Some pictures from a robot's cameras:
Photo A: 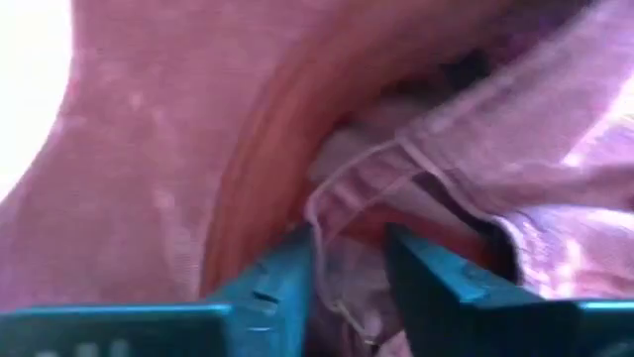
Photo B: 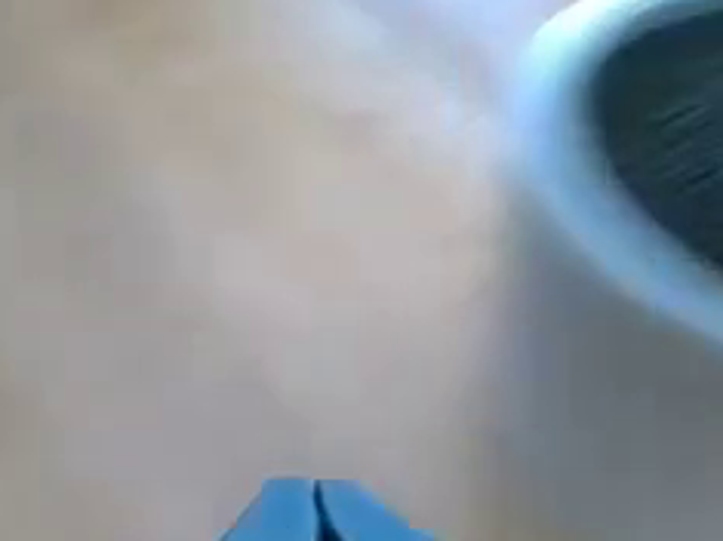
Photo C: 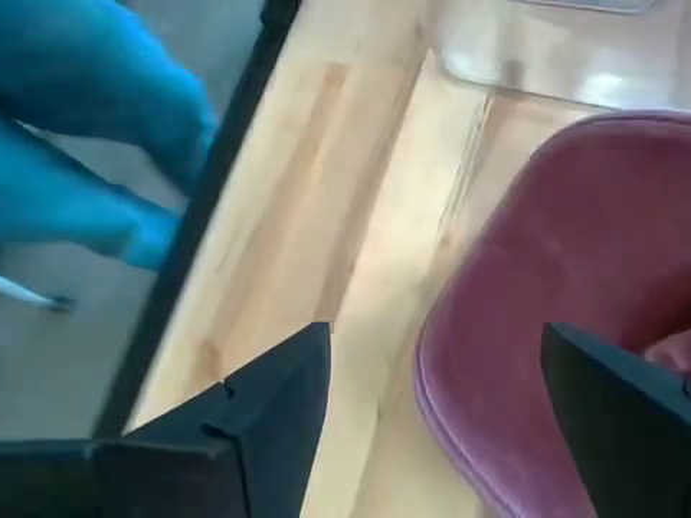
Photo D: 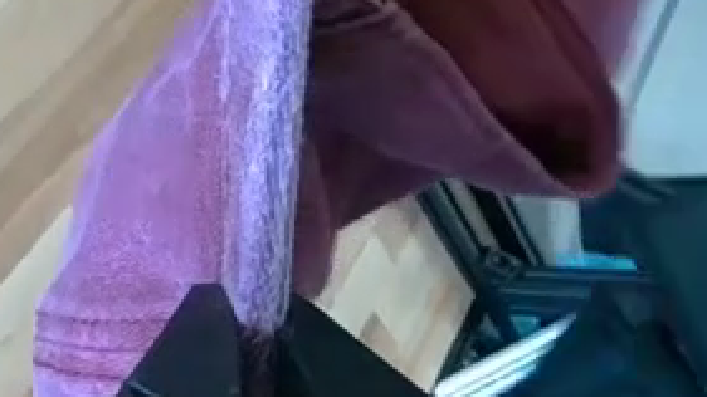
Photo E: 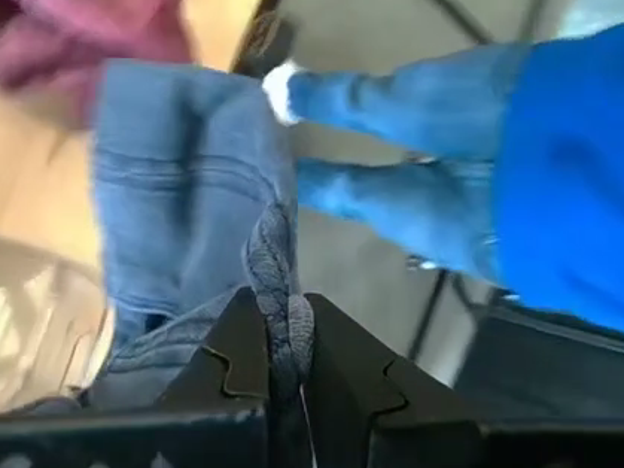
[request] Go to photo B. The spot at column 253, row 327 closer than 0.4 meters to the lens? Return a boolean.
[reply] True
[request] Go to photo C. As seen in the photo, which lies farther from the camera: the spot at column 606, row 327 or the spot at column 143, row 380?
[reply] The spot at column 143, row 380 is farther.
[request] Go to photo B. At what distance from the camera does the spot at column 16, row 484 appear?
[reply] It's roughly 0.201 meters from the lens.
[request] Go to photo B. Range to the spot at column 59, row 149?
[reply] The depth is 0.274 meters.
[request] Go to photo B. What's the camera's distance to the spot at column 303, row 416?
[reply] Looks like 0.214 meters.
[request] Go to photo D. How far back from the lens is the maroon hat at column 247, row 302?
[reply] It's roughly 0.096 meters from the lens.
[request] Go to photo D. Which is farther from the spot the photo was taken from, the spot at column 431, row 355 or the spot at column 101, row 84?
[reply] The spot at column 431, row 355, it's more distant.
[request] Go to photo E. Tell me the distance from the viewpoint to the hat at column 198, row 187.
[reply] It's 0.158 meters away.
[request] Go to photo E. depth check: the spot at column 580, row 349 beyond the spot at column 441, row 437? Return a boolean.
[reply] True
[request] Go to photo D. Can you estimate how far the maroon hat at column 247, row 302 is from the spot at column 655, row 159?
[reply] About 3.033 meters, straight-line.
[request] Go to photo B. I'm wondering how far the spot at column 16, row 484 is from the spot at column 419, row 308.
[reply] Best guess: 0.099 meters.
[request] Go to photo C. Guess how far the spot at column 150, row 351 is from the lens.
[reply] The spot at column 150, row 351 sits about 0.270 meters away.
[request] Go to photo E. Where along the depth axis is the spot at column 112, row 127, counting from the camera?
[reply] I'd say 0.162 meters.
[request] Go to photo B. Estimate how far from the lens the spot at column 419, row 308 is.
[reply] Roughly 0.235 meters from the viewpoint.
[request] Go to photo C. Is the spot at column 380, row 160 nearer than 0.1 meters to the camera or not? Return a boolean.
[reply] False
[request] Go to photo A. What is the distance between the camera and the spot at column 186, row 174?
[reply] It's about 0.119 meters away.
